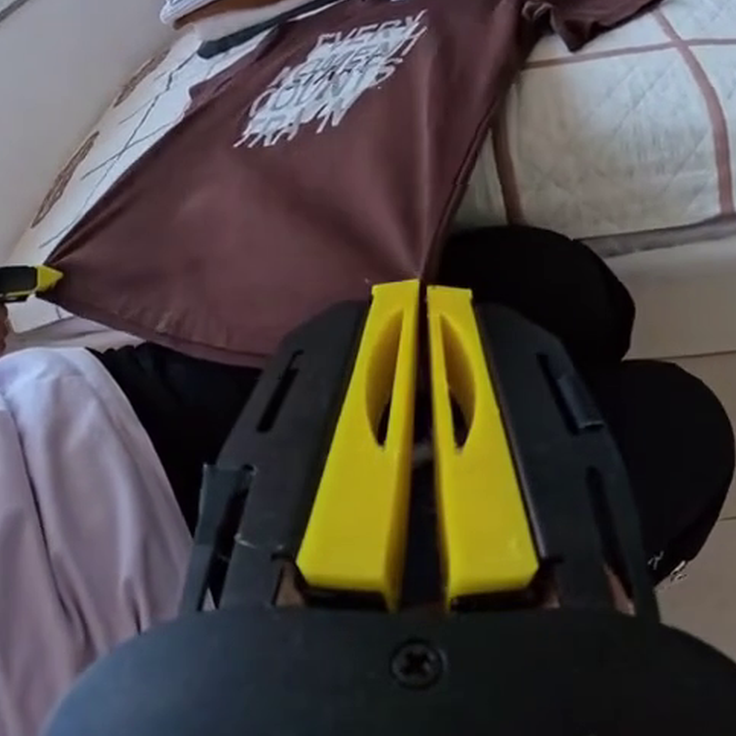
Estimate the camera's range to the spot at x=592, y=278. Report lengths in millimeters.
300 mm.

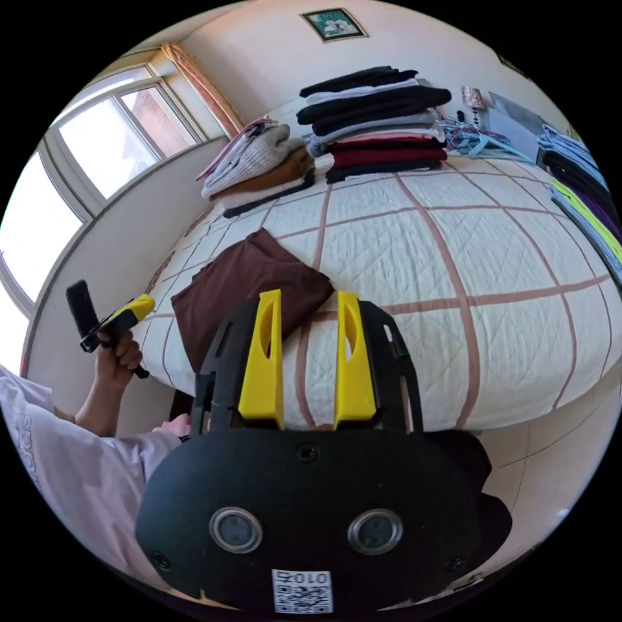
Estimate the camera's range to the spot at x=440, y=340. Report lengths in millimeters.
152 mm.

